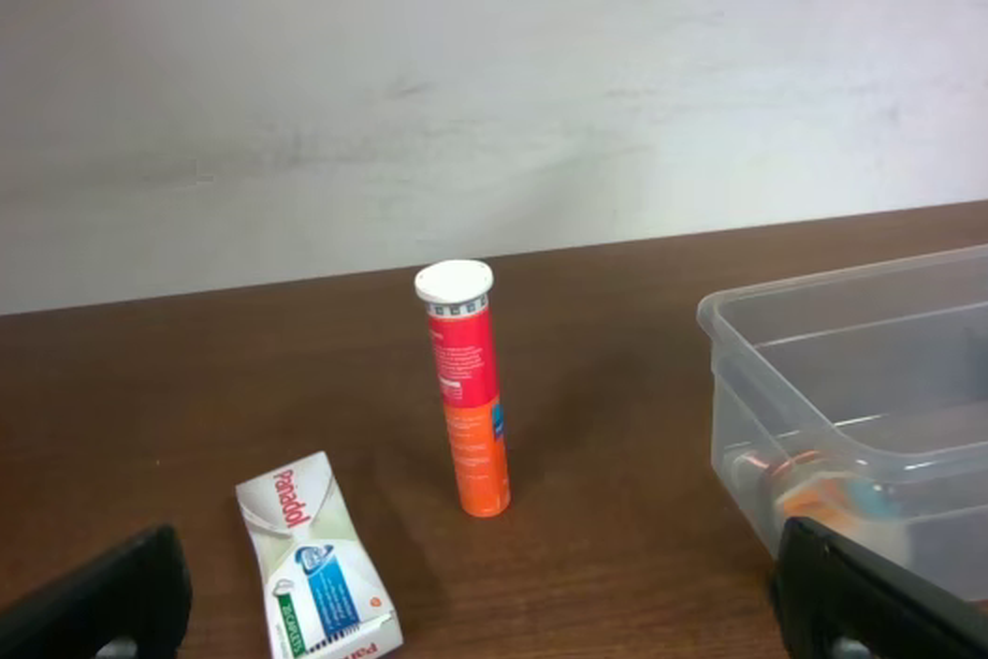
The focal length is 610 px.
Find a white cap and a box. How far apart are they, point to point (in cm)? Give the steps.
White cap: at (453, 281), depth: about 26.8 cm
Box: at (328, 607), depth: about 25.0 cm
Offset in the image plane: about 14.5 cm
Depth offset = 26.8 - 25.0 = 1.8 cm
Distance = sqrt(offset in the image plane^2 + depth offset^2) = sqrt(14.5^2 + 1.8^2) = 14.6 cm
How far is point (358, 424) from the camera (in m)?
0.410
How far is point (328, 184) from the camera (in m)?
0.597
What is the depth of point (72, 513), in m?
0.364
